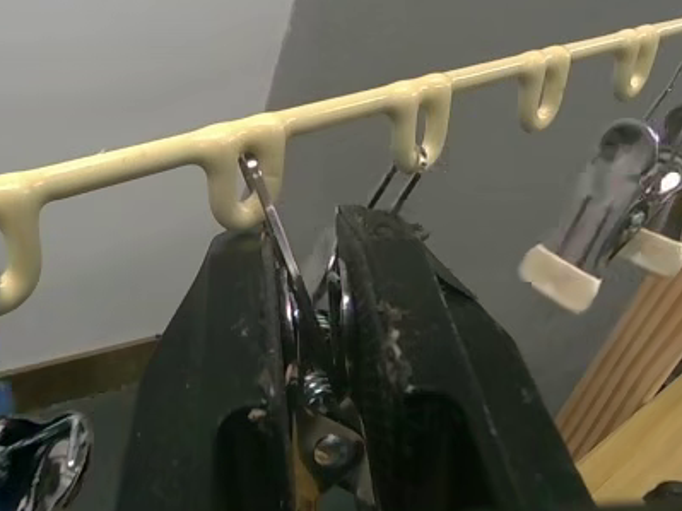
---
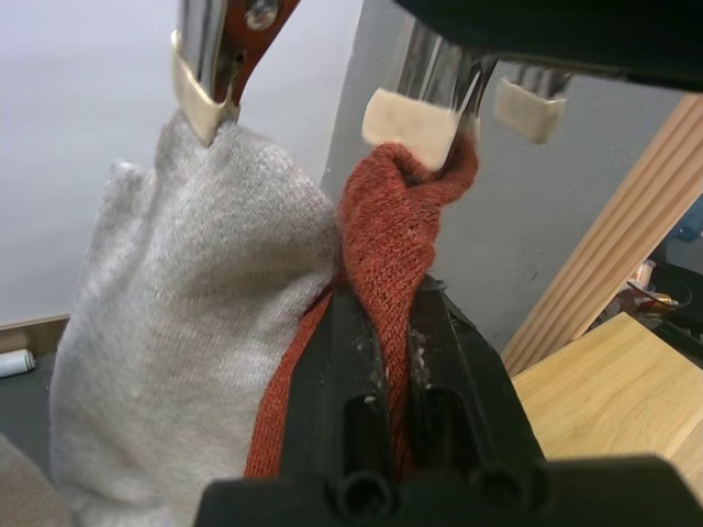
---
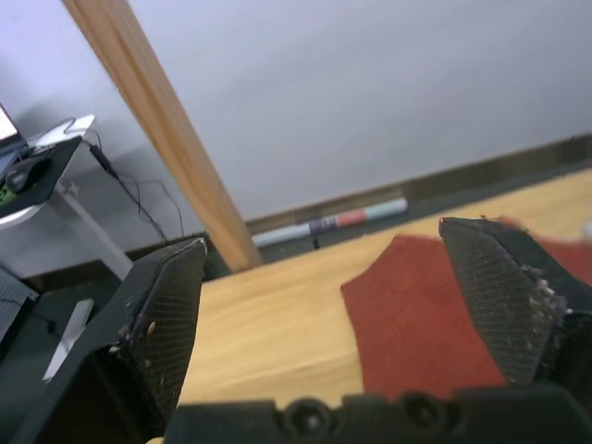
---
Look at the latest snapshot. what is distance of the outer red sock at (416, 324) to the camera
24.9 centimeters.
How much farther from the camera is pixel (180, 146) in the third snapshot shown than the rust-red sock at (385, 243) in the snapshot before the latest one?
21.3 centimeters.
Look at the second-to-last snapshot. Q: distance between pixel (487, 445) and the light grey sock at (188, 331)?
6.5 centimeters.
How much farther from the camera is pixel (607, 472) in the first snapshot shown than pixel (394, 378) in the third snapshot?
20.8 centimeters.
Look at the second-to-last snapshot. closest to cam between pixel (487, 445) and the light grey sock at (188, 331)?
Pixel (487, 445).
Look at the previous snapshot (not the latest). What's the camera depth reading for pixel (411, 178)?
8.8 centimeters.
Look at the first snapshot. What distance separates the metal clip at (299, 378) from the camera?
8.9 centimeters.
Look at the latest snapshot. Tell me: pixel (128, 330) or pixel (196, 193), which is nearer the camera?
Pixel (128, 330).
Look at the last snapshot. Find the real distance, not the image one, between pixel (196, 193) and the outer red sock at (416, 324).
20.1 centimeters.
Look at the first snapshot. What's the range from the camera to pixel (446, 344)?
7.1 centimeters.
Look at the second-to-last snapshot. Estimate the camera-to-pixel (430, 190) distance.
8.3 centimeters.
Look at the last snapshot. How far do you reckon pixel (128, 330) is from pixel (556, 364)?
7.8 centimeters.
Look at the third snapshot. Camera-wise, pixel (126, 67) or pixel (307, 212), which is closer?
Pixel (126, 67).
